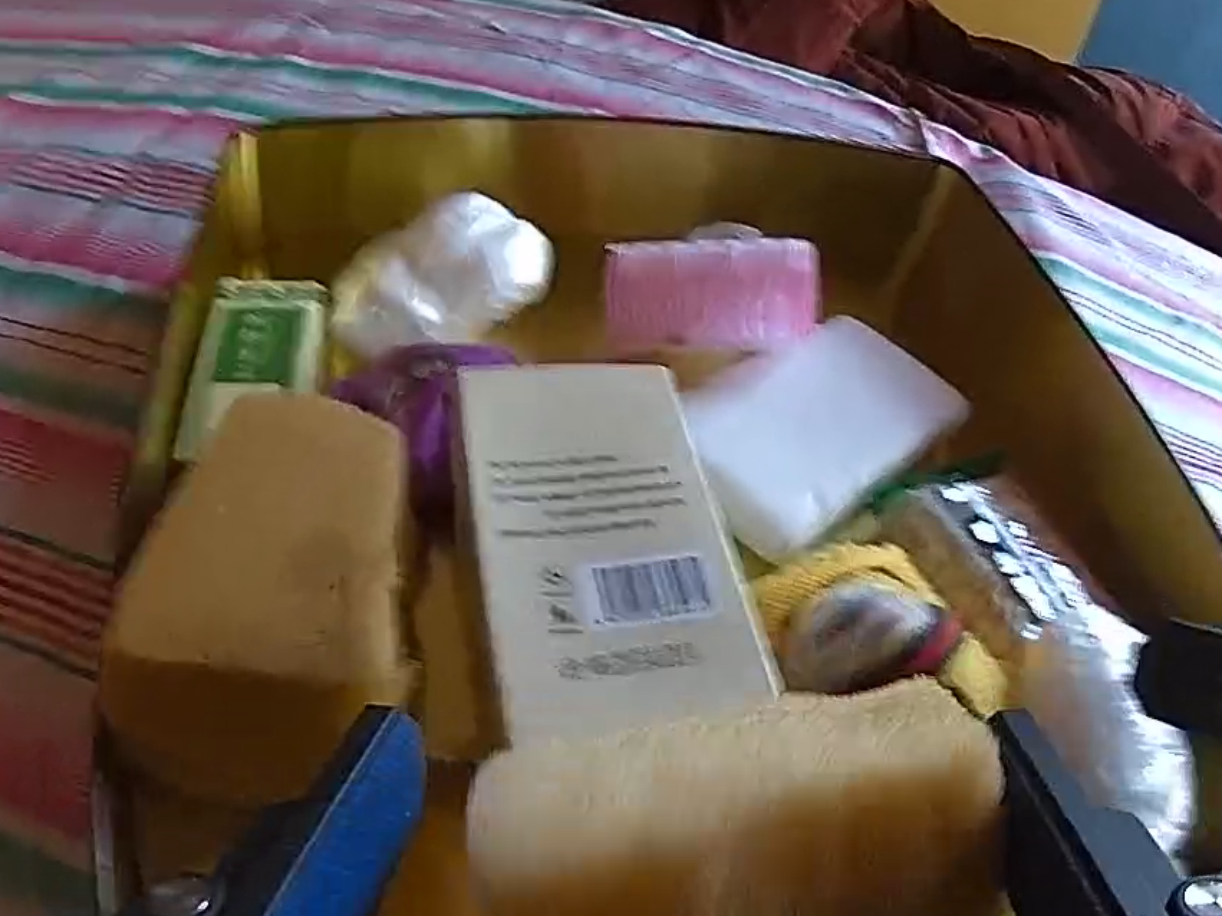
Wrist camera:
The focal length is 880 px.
Suppose you list the objects from nearest to farthest relative to the camera. Is the white block at <814, 430> listed later than the tan sponge? Format: JSON
=> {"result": "yes"}
If a point cloud filter discards everything beyond a cutoff distance, which of the pink roller or the tan sponge could survive while the other is cut? Format: JSON
=> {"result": "the tan sponge"}
With the camera held level facing south, which way from centre lies the gold tin box at <1116, 394>, west or east? Format: JSON
=> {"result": "west"}
Hit the maroon garment at <987, 63> sideways toward the farthest side edge of the frame. Which way is that, right or left? Format: JSON
=> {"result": "left"}
